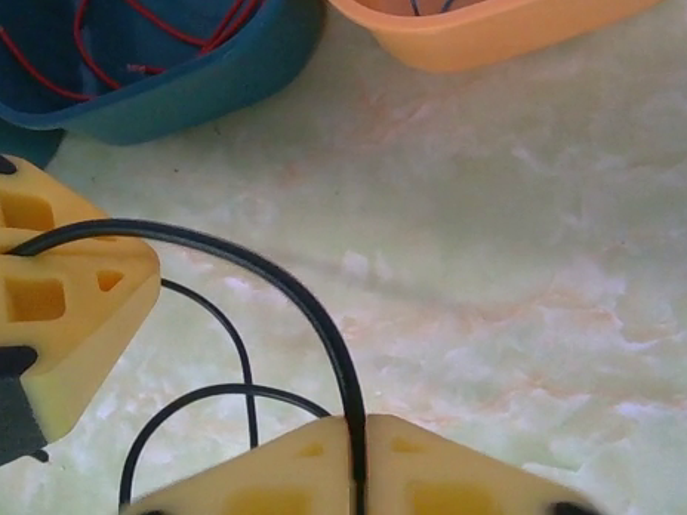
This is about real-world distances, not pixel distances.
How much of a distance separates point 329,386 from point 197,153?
136mm

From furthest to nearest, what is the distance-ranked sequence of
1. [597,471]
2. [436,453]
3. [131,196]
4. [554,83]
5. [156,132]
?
[131,196] > [156,132] > [554,83] > [597,471] > [436,453]

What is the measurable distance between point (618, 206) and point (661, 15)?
0.084m

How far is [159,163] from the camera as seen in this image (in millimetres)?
303

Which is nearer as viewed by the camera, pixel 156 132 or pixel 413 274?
pixel 413 274

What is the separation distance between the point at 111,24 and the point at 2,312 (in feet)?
0.896

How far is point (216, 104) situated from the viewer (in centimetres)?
26.4

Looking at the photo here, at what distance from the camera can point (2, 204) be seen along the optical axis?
0.116m

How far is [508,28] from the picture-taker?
208mm

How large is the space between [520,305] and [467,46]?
10.6cm

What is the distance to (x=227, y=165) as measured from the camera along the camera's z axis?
0.949 ft

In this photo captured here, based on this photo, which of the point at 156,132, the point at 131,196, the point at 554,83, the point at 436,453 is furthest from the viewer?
the point at 131,196

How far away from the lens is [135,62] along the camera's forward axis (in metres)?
0.311

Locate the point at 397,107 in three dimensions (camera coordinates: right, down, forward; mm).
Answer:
(25, -70, 265)

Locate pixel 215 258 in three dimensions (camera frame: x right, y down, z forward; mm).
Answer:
(-63, 0, 284)

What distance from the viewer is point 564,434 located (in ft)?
0.739

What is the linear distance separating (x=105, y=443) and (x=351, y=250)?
0.156 m

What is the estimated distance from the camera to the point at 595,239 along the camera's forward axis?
23.0 centimetres

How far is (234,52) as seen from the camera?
219mm

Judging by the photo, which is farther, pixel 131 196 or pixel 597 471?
pixel 131 196

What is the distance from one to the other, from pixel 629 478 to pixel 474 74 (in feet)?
0.574

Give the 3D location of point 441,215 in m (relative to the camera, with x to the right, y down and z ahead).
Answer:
(0.043, -0.019, 0.251)

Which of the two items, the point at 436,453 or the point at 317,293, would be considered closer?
the point at 436,453
